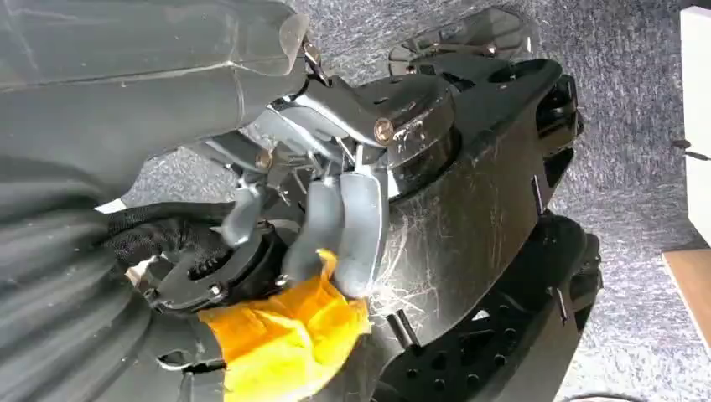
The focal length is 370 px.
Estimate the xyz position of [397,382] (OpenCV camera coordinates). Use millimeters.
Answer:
(35, 147, 298)

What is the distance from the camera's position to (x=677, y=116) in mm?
579

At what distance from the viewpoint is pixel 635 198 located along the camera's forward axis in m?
0.675

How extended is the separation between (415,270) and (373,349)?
51 mm

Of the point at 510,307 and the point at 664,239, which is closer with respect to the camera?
the point at 510,307

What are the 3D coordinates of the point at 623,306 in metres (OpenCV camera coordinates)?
(0.620, 0.237, 0.829)

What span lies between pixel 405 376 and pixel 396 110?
22.7 centimetres

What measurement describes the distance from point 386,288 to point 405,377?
148mm

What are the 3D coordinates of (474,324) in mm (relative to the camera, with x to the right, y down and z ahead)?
(104, 104, 311)

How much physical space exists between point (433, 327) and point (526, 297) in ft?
0.483

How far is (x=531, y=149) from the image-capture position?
0.797 feet

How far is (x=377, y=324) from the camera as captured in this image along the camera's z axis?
0.197 meters

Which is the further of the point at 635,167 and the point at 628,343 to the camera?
the point at 628,343

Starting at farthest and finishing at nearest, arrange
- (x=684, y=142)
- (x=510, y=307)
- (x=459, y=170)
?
(x=684, y=142) → (x=510, y=307) → (x=459, y=170)

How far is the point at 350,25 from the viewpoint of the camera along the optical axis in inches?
25.56

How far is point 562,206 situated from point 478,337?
54.5 centimetres

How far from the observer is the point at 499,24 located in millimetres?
566

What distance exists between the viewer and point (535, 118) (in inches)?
9.86

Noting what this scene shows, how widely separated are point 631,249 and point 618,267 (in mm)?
54

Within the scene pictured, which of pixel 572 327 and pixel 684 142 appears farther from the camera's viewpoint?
pixel 684 142

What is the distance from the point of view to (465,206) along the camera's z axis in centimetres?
20.1

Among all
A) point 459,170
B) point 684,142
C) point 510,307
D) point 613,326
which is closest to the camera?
point 459,170

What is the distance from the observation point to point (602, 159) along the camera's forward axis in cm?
65.3
